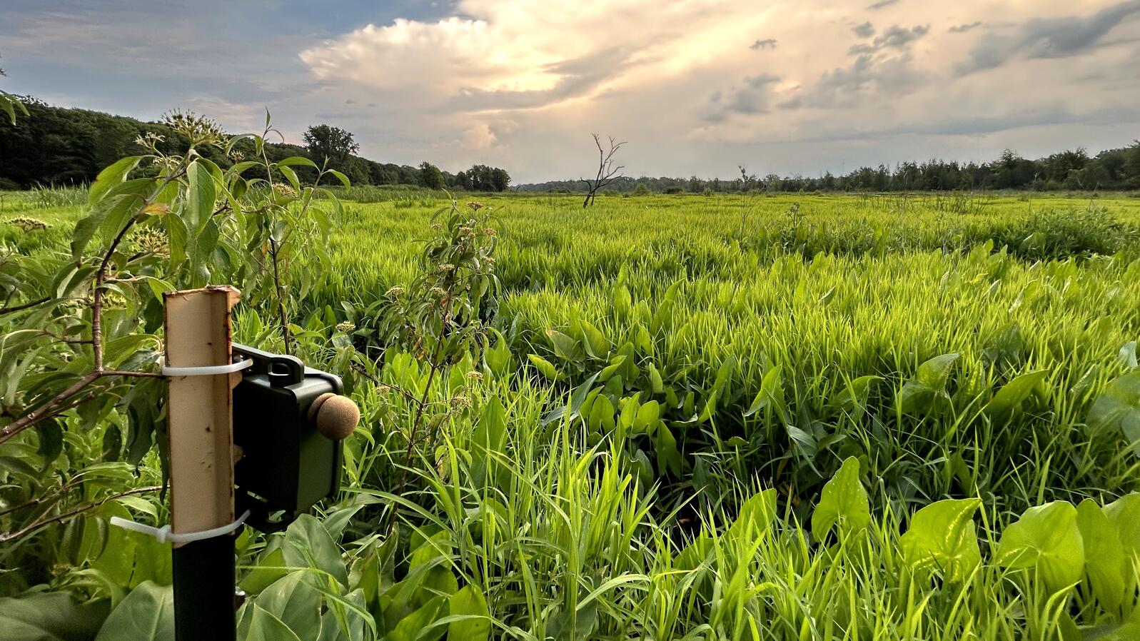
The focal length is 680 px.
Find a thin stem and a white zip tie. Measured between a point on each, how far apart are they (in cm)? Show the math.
Thin stem: pixel (418, 414), depth ≈ 95.8 cm
White zip tie: pixel (180, 536), depth ≈ 43.4 cm
Difference in the image plane ≈ 3.6 cm
Depth difference = 95.8 - 43.4 = 52.4 cm
Total distance = √(difference in the image plane² + depth difference²) = √(3.6² + 52.4²) = 52.5 cm
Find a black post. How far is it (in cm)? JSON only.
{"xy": [205, 589], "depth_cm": 45.8}
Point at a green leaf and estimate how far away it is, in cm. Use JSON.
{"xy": [1101, 554], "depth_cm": 70.0}
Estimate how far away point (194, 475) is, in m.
0.43
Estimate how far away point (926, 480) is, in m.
1.12
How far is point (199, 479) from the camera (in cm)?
43.4
